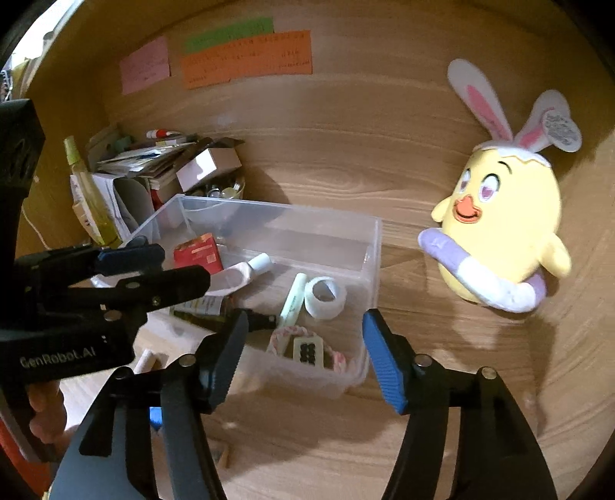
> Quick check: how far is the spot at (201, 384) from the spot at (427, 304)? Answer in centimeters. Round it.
24 cm
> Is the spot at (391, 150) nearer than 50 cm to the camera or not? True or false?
true
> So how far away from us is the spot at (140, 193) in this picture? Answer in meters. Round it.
0.28 m
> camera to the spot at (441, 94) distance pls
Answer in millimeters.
201 mm
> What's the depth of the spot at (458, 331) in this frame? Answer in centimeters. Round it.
20 cm
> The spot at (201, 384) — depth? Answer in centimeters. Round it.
6 cm
